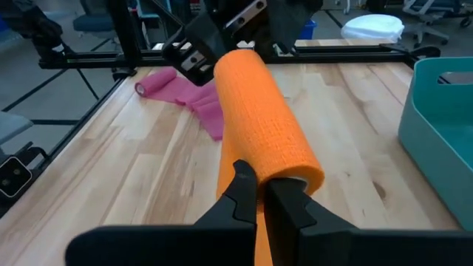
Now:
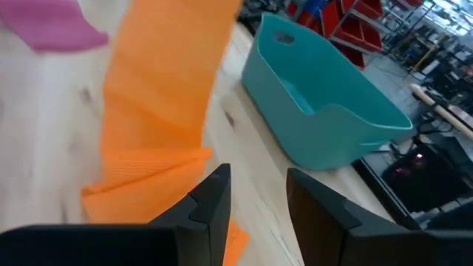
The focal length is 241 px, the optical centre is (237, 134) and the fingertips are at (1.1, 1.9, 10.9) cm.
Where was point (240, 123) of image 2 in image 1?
[394, 196]
